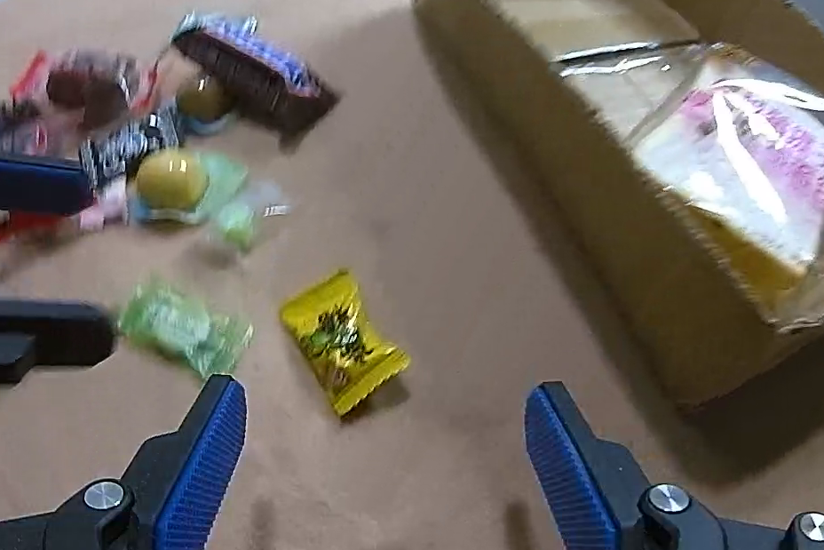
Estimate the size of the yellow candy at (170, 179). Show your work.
Real size ~ 2.6 cm
Edges: (155, 209), (185, 152)
Size in pixels = sqrt((185 - 155)**2 + (209 - 152)**2) = 64 px
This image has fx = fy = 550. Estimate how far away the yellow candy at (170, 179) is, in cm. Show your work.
Distance = focal length * real size / size in pixels = 550 * 2.6 / 64 = 22.3 cm
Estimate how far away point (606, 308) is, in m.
0.185
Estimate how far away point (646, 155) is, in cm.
17.4
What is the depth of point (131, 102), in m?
0.244
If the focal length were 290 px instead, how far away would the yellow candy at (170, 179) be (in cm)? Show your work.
Distance = focal length * real size / size in pixels = 290 * 2.6 / 64 = 11.8 cm
